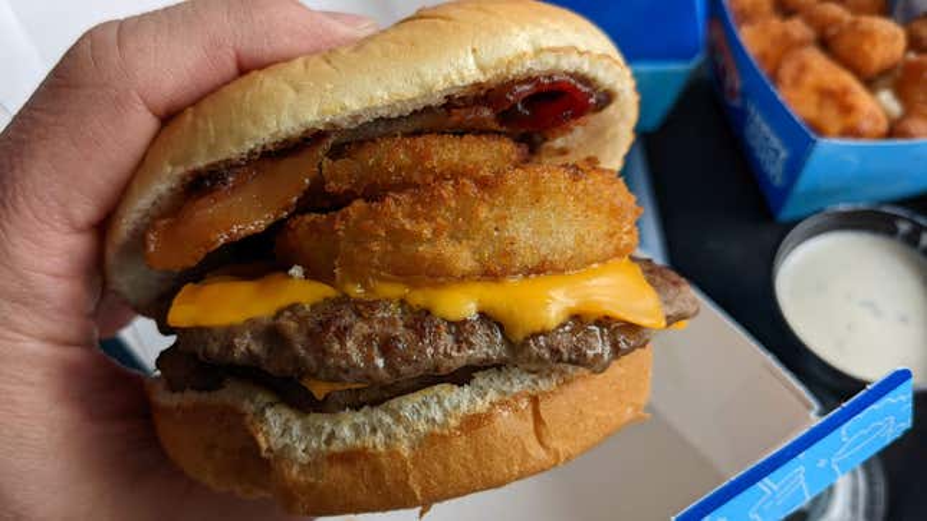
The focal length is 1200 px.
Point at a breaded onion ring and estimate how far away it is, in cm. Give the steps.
Position in the image: (470, 228)
Edges: (278, 251), (637, 211)
Apparent size = √((637 − 278)² + (251 − 211)²) = 361 px
Real size ≈ 7.0 cm
Depth = focal length × real size / apparent size = 1200 × 7.0 / 361 = 23.3 cm
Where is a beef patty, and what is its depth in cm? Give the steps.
Position in the image: (417, 338)
Edges: (180, 350), (697, 307)
Apparent size = √((697 − 180)² + (350 − 307)²) = 519 px
Real size ≈ 10.1 cm
Depth = focal length × real size / apparent size = 1200 × 10.1 / 519 = 23.4 cm
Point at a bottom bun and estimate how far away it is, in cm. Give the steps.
Position in the image: (398, 438)
Edges: (170, 455), (644, 416)
Apparent size = √((644 − 170)² + (455 − 416)²) = 476 px
Real size ≈ 9.3 cm
Depth = focal length × real size / apparent size = 1200 × 9.3 / 476 = 23.4 cm
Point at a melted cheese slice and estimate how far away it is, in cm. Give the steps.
Position in the image: (444, 302)
Edges: (173, 306), (656, 297)
Apparent size = √((656 − 173)² + (306 − 297)²) = 483 px
Real size ≈ 9.6 cm
Depth = focal length × real size / apparent size = 1200 × 9.6 / 483 = 23.9 cm
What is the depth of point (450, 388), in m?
0.236
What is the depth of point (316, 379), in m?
0.234
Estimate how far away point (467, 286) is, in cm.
23.5
